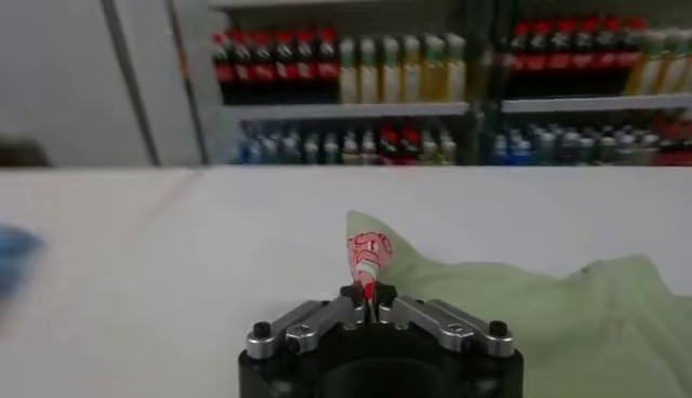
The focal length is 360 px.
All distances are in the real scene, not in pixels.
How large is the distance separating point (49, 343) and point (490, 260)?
1.385ft

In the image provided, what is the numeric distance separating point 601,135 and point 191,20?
4.853ft

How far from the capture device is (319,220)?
1.504ft

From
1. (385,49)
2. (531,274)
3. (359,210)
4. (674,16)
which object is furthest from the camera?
(674,16)

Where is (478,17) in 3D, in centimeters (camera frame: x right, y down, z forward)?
(39.7, -56.7, 108.5)

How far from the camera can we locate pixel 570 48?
1142 mm

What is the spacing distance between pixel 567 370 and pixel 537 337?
0.03 meters

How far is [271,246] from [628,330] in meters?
0.35

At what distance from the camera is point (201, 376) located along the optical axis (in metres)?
0.27

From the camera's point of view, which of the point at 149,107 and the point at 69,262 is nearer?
the point at 69,262

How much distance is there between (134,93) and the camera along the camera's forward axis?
1795 mm

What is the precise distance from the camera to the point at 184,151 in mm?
1952

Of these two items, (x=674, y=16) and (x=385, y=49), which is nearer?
(x=385, y=49)

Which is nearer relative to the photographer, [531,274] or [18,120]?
[531,274]

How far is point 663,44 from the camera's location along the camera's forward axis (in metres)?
1.12

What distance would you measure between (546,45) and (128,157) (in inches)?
81.40

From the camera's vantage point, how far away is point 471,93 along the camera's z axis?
117.2 cm

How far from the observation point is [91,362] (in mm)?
286

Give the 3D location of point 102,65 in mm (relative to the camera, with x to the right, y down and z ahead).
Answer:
(-1217, -673, 1729)

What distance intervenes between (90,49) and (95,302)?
6.167 ft

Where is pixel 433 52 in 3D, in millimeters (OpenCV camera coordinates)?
(276, -494, 1167)

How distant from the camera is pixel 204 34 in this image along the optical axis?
1.14 m

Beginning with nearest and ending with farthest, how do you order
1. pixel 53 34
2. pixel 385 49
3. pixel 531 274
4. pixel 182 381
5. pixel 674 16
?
1. pixel 182 381
2. pixel 531 274
3. pixel 385 49
4. pixel 674 16
5. pixel 53 34
